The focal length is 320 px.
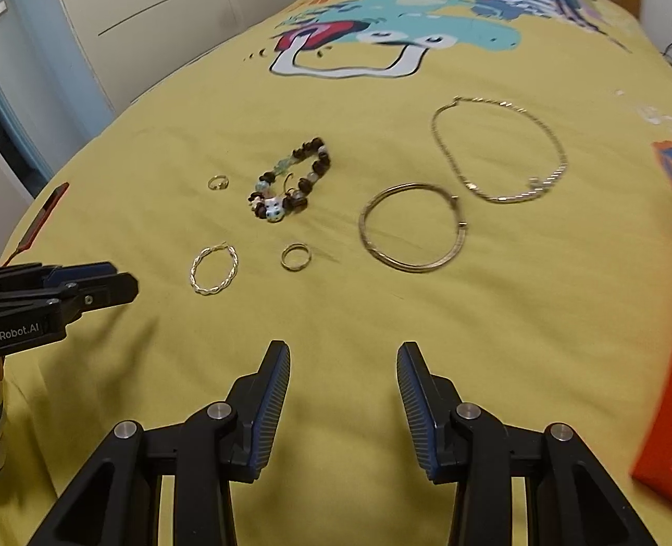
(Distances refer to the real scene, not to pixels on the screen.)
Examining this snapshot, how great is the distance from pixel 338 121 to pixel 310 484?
0.926ft

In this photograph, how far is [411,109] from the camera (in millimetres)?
266

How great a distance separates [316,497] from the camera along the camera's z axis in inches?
4.82

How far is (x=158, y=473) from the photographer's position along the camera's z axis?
64 millimetres

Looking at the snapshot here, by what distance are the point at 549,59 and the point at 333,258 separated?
459 mm

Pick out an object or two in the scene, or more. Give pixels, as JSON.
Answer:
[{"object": "gold bangle", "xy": [413, 234]}, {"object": "gold chain", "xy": [500, 149]}, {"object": "beaded bracelet", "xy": [291, 180]}, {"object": "small gold ring", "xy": [295, 256]}, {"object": "silver ring", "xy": [219, 182]}, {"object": "twisted silver hoop", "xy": [214, 269]}]

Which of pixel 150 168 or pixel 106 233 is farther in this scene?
pixel 150 168

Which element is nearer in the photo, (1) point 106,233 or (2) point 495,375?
(2) point 495,375

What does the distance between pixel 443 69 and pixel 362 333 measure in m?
0.324

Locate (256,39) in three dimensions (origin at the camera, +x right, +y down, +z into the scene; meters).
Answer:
(-0.190, -0.544, 0.590)

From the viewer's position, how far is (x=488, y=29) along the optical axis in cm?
41.9

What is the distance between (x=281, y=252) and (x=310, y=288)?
0.122ft

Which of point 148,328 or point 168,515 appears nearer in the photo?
point 168,515

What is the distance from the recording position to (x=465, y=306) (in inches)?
6.30

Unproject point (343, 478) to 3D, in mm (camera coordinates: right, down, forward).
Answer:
(3, 94, 126)

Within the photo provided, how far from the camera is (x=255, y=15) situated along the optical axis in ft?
3.705

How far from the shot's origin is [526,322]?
14.6cm

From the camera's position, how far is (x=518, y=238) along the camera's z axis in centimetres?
17.3
